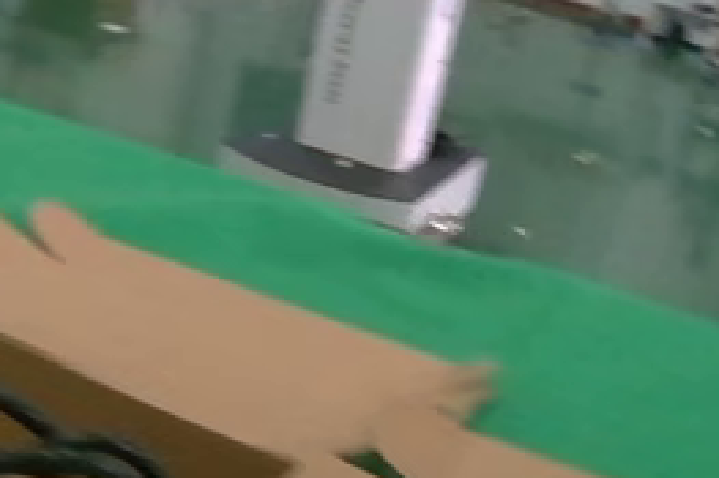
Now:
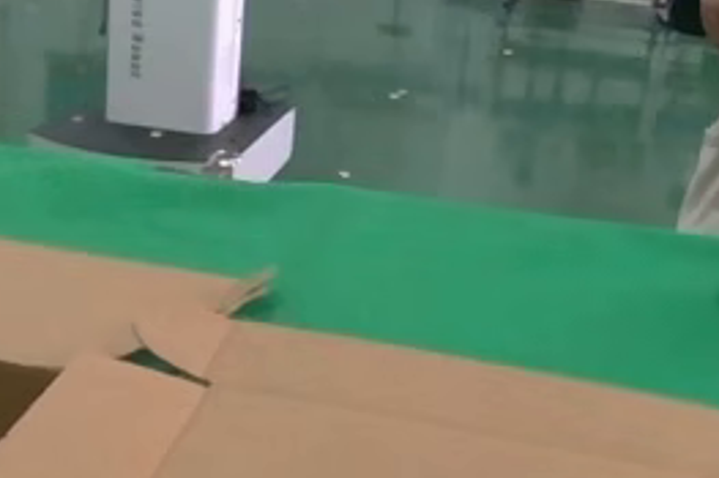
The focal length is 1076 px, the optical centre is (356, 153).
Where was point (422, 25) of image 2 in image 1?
[615, 89]
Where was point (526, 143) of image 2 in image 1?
[713, 229]
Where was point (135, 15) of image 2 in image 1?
[341, 42]
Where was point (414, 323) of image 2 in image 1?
[641, 451]
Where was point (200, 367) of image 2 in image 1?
out of view
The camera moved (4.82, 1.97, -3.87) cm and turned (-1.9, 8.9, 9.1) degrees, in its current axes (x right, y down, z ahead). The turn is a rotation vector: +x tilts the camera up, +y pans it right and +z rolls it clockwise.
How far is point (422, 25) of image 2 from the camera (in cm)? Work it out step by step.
In image 1: (615, 89)
Lens distortion: small
Without the rotation = (615, 89) rotated by (1.9, -8.9, -9.1) degrees = (429, 29)
Shift in x = 429 − 422 = 7 px, too small to triangulate
Estimated depth ≈ 546.8 cm
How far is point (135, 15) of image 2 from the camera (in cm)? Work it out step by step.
In image 1: (341, 42)
Lens distortion: small
Without the rotation = (341, 42) rotated by (1.9, -8.9, -9.1) degrees = (152, 21)
Shift in x = 152 − 135 = 17 px
Pixels from centre = 152 − 356 = -204 px
Depth = (focal length × move right − pixels from centre × move ahead) ÷ shift = (1076 × 4.82 − (-204) × (-3.87)) ÷ 17 = (5186.32 − 789.48) ÷ 17 = 4396.84 ÷ 17 = 258.6 cm
